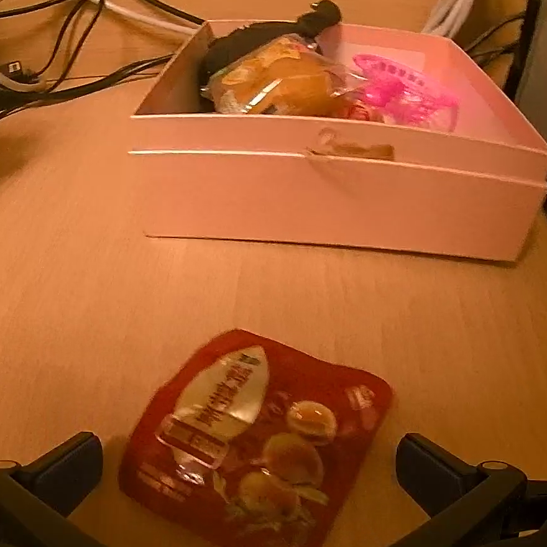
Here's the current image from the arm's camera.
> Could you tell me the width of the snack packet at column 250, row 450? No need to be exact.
The snack packet at column 250, row 450 has a width of 8 cm.
